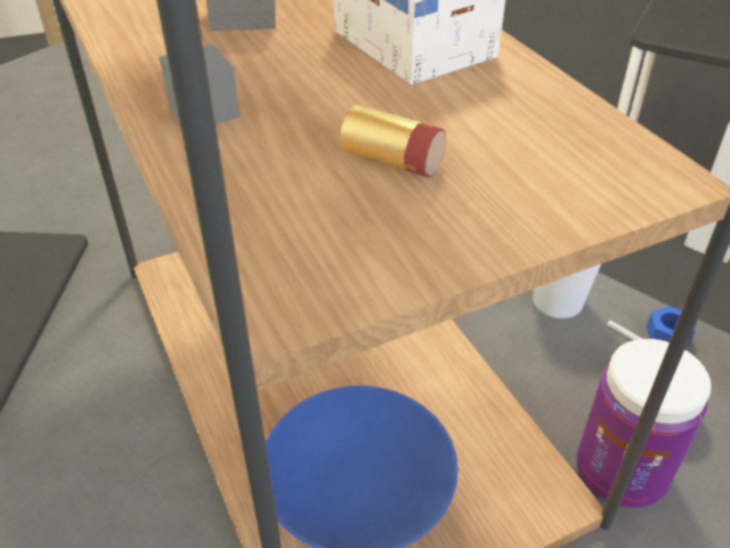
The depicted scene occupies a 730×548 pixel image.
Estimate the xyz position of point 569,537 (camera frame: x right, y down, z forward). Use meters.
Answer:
(0.160, 0.205, 0.584)

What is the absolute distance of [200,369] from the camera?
2.307ft

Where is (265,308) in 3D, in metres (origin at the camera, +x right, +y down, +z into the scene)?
(-0.043, 0.015, 0.321)

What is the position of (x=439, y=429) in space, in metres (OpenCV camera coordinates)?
(0.060, 0.126, 0.603)

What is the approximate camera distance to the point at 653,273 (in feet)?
6.578

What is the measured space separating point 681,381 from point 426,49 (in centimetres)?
30.4

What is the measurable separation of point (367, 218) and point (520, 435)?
1.154 ft

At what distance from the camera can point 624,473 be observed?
1.788ft

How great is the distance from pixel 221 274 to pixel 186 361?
0.480m

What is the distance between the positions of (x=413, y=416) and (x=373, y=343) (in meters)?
0.316

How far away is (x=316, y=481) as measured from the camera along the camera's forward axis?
0.609 m

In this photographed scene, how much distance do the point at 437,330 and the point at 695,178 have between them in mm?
378

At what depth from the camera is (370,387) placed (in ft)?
2.075

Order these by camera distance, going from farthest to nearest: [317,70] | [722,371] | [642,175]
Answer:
[722,371] → [317,70] → [642,175]

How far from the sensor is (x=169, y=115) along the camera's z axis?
440 mm

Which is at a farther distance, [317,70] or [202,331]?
[202,331]

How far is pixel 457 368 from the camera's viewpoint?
2.307 feet

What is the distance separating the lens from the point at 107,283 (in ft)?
2.668

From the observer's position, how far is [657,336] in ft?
2.419

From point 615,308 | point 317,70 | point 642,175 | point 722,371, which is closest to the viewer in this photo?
point 642,175

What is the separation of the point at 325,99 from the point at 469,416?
332 mm

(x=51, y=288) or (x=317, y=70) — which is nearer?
(x=317, y=70)
